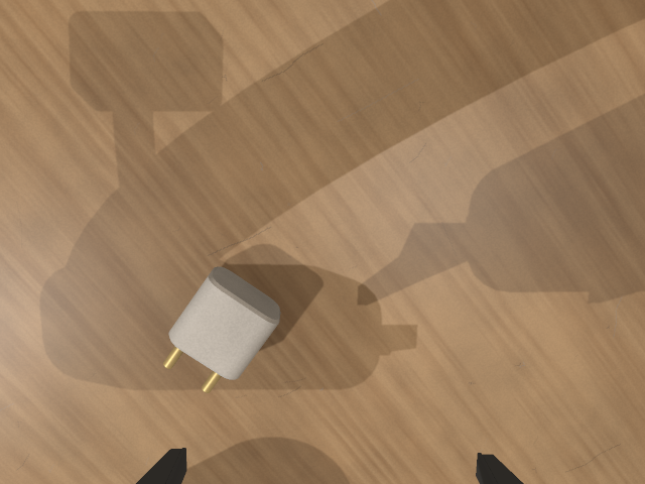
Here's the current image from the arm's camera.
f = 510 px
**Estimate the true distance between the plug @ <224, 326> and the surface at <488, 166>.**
5.0 inches

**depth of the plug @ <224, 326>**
7.7 inches

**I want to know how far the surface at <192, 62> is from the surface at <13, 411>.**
6.9 inches

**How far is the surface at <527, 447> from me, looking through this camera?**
9.5 inches

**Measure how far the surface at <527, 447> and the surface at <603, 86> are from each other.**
6.5 inches

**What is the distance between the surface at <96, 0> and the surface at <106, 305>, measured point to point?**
4.9 inches

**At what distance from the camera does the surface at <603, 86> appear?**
8.3 inches

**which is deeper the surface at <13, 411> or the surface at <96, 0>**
The surface at <13, 411>

